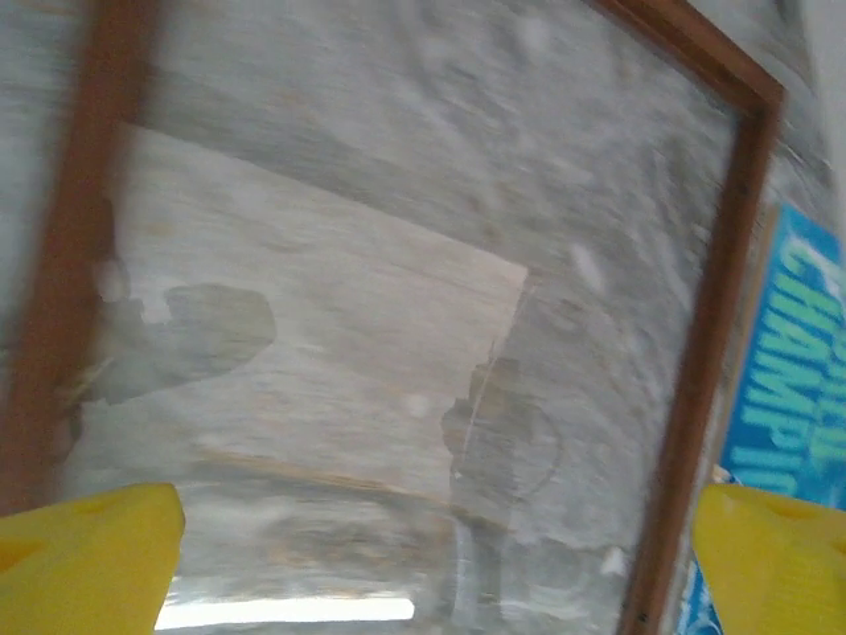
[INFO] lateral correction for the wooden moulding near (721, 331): 17.6 cm right
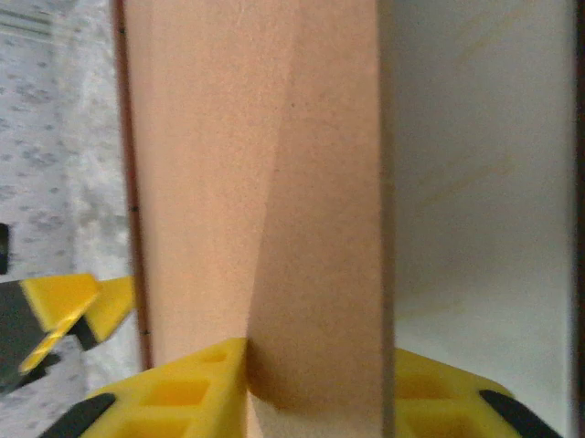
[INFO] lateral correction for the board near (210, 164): 2.8 cm left
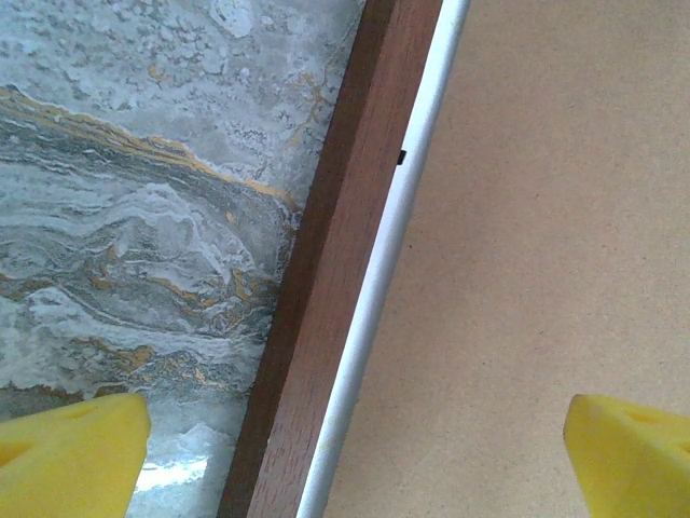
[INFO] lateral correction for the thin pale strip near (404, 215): 1.6 cm right
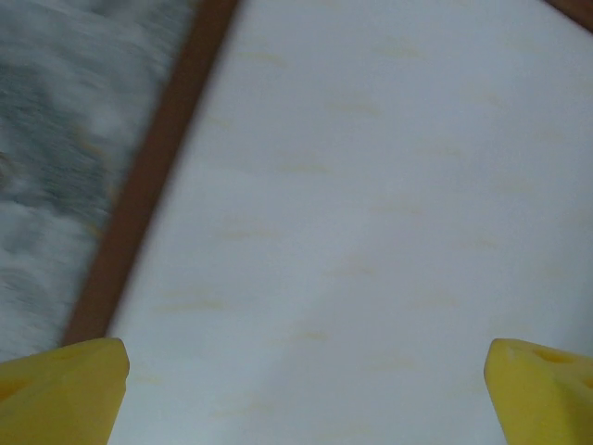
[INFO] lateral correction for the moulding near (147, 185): 7.6 cm left
